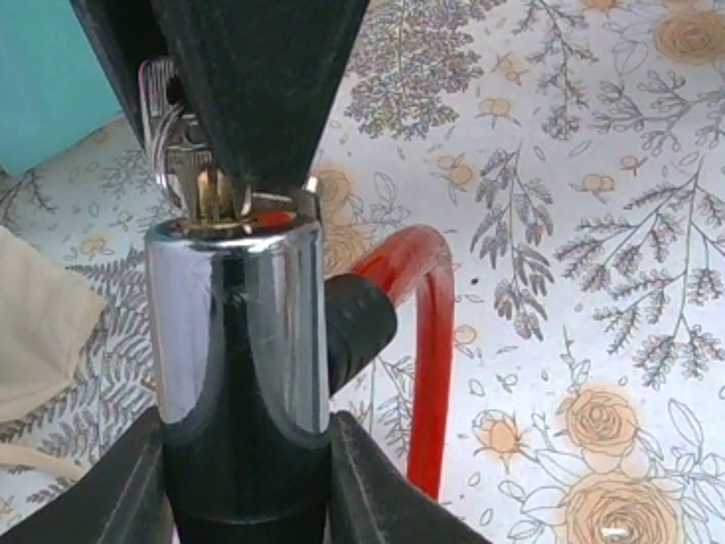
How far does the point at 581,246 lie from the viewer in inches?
15.26

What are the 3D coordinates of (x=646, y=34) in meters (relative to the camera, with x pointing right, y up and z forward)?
(0.143, 0.120, 0.457)

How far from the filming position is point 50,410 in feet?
1.22

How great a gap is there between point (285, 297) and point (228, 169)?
0.060 ft

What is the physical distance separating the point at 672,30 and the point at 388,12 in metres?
0.15

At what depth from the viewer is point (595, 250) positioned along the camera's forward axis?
0.39 m

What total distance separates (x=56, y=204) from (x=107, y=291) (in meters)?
0.07

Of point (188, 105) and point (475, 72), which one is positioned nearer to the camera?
point (188, 105)

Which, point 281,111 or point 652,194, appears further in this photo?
point 652,194

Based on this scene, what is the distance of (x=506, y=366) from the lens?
1.172ft

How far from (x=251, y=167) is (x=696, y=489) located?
267 millimetres

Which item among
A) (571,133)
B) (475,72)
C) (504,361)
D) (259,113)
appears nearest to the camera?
(259,113)

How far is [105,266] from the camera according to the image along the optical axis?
1.361 ft

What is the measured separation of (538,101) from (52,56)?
236 millimetres

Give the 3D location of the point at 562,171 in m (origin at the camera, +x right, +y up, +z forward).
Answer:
(0.092, 0.046, 0.413)

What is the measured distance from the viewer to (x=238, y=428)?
11.2 cm

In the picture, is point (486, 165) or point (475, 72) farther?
point (475, 72)

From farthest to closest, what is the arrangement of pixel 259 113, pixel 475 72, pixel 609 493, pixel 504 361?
pixel 475 72 → pixel 504 361 → pixel 609 493 → pixel 259 113

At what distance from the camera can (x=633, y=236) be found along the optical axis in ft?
1.27

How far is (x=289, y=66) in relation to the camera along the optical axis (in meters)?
0.11

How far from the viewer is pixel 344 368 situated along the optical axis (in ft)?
0.47

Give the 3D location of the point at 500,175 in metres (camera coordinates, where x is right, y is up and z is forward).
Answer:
(0.064, 0.045, 0.416)

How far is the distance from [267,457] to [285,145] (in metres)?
0.04
